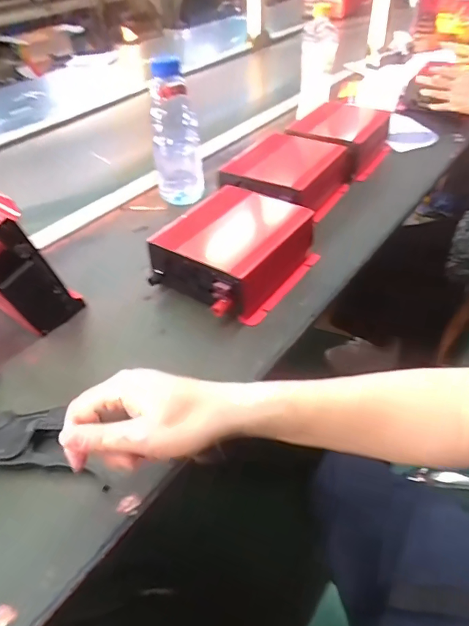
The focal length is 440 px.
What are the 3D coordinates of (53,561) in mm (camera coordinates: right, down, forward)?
(-137, 189, 337)

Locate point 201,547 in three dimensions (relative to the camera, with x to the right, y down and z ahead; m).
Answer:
(-0.073, 0.519, 0.983)

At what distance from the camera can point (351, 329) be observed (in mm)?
1328

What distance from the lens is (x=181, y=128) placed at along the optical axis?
664mm

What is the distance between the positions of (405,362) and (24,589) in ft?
4.212

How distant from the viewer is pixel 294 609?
0.959 meters

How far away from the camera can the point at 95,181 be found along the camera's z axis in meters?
0.879

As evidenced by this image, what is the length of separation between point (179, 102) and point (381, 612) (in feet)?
2.187

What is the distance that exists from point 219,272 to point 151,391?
204 mm

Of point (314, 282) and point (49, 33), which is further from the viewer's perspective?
point (49, 33)

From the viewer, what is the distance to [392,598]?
0.460 meters

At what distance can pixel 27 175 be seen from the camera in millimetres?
907

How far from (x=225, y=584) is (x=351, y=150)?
0.921m

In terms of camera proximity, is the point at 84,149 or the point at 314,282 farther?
the point at 84,149

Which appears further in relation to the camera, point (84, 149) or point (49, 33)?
point (49, 33)

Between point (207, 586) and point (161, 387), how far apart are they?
0.850 meters

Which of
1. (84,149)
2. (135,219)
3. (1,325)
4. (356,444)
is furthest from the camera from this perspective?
(84,149)

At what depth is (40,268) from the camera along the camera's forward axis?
0.467 meters

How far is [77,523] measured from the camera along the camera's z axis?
1.169 feet

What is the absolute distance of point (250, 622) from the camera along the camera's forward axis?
0.958 meters

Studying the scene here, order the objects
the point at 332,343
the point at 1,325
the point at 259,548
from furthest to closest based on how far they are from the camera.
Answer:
the point at 332,343
the point at 259,548
the point at 1,325

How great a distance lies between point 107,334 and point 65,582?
0.866ft

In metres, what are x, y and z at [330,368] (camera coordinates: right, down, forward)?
(0.304, 0.175, 1.400)
